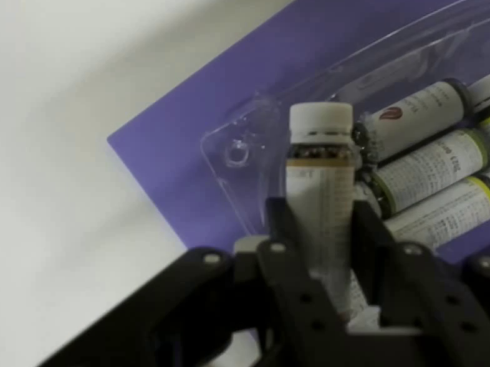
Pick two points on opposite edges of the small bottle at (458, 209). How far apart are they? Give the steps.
Physical size ≈ 2.3 cm
Opposite edges: (447, 187), (469, 230)
Size in the image = sqrt((469 - 447)^2 + (230 - 187)^2) = 48 px
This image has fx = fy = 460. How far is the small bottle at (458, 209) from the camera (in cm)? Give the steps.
Distance = focal length * physical size / size in the image = 460 * 2.3 / 48 = 22.0 cm
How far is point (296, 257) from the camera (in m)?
0.123
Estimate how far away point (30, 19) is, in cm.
26.6
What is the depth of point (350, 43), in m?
0.265
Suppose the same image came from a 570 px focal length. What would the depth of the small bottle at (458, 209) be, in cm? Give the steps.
Distance = focal length * physical size / size in the image = 570 * 2.3 / 48 = 27.3 cm
